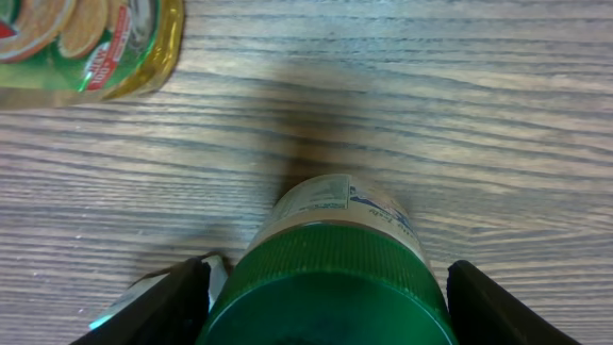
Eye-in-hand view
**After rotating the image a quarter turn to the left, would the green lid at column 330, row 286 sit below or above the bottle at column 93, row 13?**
above

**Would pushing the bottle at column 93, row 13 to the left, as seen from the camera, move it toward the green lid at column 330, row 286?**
no

